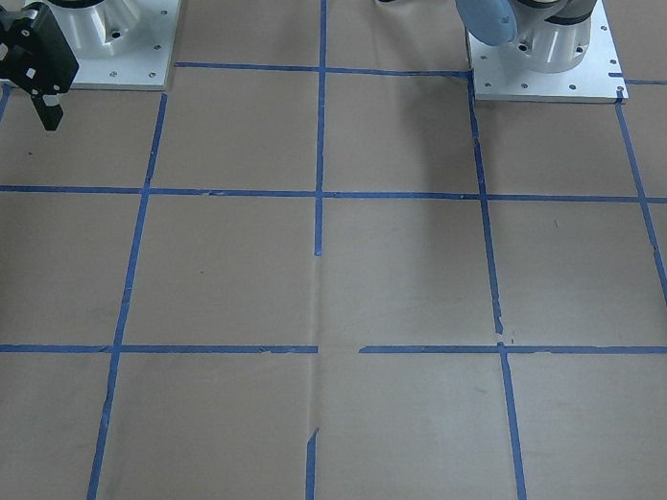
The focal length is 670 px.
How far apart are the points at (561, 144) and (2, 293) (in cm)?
82.5
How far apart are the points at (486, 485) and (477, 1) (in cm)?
62.5
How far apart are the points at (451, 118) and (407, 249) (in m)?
0.250
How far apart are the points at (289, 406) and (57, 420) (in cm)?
27.5
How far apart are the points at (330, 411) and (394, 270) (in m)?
0.211
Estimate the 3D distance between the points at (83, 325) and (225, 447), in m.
0.247
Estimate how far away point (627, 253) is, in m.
0.944
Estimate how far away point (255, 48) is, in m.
1.101
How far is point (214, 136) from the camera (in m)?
1.016
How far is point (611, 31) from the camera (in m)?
1.155
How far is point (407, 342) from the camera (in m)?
0.864
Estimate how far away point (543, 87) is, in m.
1.085
